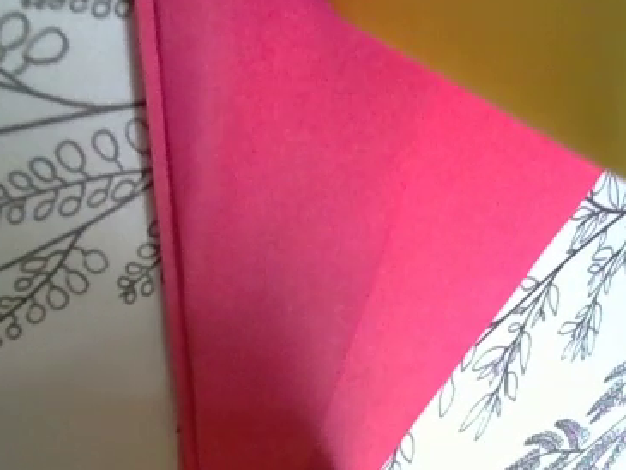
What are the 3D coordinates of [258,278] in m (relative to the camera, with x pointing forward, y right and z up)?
(0.072, -0.006, -0.005)

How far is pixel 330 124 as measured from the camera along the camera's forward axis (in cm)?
7.2

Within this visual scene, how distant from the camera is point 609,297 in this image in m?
0.124

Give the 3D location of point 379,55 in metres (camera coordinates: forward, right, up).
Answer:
(0.073, 0.007, 0.019)

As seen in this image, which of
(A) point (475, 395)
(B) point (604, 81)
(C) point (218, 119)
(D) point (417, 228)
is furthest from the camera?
(A) point (475, 395)

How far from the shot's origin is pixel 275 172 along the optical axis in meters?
0.070

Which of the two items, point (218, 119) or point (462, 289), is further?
point (462, 289)

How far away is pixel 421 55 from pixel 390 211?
1.12 inches

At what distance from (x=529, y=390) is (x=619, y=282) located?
0.093 feet

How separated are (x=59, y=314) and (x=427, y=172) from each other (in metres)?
0.046

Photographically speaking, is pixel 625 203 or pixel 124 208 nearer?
pixel 124 208

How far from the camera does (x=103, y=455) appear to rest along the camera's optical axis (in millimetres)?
68

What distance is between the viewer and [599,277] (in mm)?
120

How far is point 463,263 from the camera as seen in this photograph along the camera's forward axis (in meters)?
0.093

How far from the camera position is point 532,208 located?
0.324ft

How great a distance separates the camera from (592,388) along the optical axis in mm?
133

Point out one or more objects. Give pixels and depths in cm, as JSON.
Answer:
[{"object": "creased pink paper", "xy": [287, 208], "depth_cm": 7.2}]

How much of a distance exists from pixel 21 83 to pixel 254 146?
22 mm
